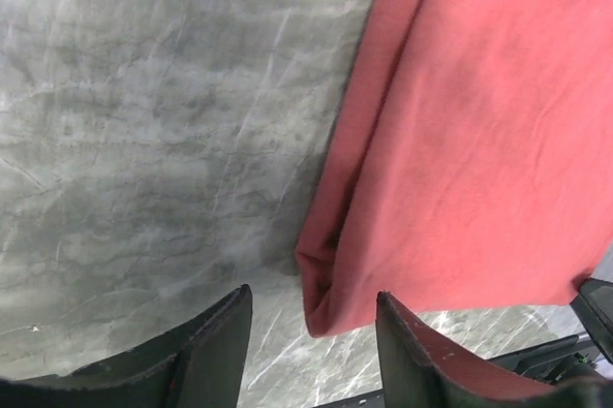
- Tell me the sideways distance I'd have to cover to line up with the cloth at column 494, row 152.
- 7.3 cm right
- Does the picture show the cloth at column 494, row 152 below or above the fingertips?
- above
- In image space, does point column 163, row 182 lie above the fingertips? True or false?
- true
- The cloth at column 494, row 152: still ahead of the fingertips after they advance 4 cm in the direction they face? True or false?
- true
